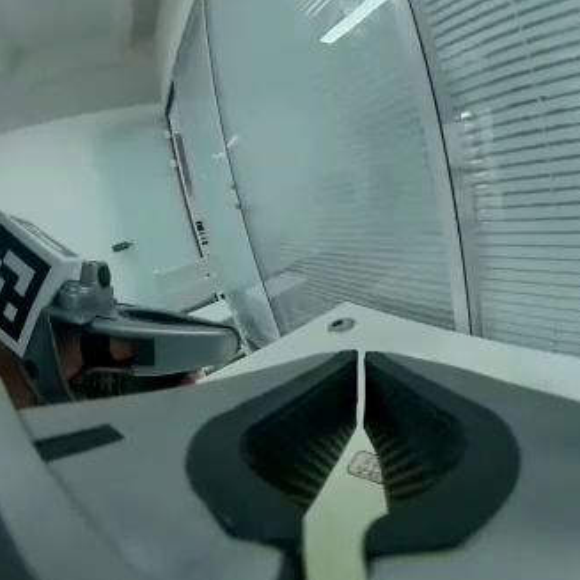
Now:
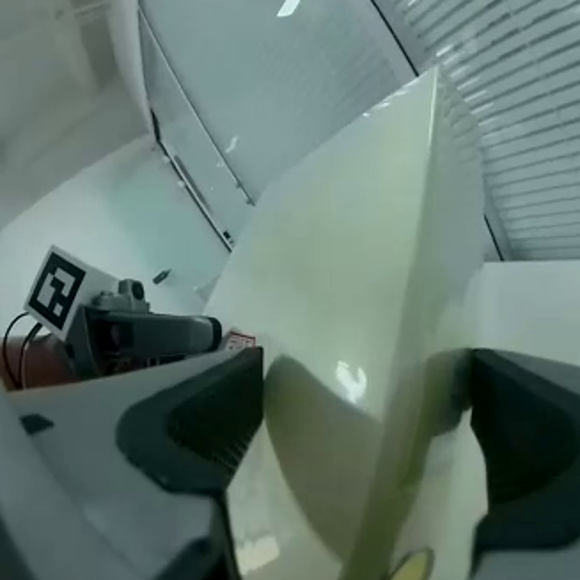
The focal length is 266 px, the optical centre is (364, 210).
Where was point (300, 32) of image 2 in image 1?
[339, 62]
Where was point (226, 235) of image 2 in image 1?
[199, 225]
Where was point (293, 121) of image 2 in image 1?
[309, 139]
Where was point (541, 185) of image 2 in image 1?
[525, 259]
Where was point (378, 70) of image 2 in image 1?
[403, 115]
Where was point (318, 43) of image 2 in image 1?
[357, 77]
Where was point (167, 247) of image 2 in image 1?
[137, 219]
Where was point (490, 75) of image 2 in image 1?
[504, 152]
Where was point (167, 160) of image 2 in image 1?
[168, 135]
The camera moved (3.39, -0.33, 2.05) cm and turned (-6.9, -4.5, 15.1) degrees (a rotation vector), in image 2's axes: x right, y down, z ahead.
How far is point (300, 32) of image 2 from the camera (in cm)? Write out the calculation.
Match in image 1: (339, 62)
Lens distortion: too large to triangulate
Depth by eye ≈ 48.4 cm
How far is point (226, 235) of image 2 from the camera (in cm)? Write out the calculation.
Match in image 1: (199, 225)
Lens distortion: too large to triangulate
Depth by eye ≈ 279.3 cm
